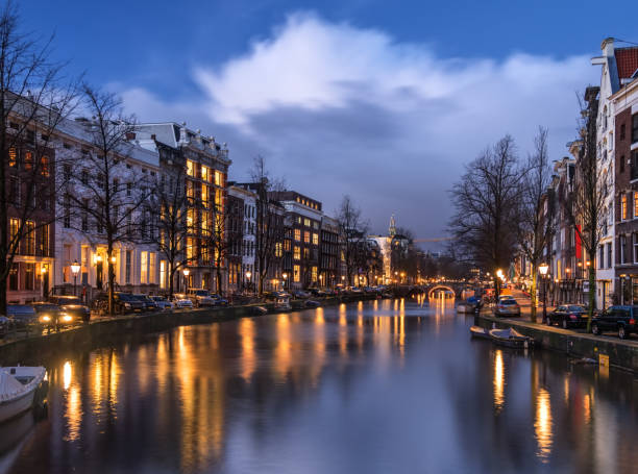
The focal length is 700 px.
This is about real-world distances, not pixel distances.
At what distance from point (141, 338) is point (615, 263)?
128 feet

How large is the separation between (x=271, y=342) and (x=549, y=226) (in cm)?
2773

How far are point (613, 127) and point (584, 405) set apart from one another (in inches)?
1679

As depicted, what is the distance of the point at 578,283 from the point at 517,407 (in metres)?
57.9

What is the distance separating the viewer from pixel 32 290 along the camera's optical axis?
201 ft

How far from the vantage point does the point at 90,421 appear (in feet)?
64.1

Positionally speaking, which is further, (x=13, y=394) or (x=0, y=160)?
(x=0, y=160)

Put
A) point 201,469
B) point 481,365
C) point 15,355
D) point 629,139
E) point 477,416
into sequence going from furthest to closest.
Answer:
point 629,139, point 481,365, point 15,355, point 477,416, point 201,469

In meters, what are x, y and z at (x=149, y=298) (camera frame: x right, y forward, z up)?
(-14.89, 61.09, -5.40)

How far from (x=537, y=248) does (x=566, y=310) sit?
10.7 m

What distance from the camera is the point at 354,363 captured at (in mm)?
35094

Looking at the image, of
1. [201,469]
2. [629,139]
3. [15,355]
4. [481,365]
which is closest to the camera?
[201,469]

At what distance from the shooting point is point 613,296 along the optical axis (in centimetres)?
5669

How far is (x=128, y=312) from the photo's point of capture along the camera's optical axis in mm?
56938

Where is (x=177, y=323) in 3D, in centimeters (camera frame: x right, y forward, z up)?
(-1138, 5600, -697)

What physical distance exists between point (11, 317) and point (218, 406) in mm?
18868

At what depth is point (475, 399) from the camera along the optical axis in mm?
24453

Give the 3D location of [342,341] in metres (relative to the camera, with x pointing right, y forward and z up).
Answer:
(1.60, 47.56, -7.13)

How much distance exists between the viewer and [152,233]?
7656 cm

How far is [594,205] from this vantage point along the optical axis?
3888cm

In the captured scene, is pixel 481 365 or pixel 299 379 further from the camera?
pixel 481 365

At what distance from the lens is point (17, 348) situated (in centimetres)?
2867

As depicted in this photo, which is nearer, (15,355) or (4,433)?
(4,433)
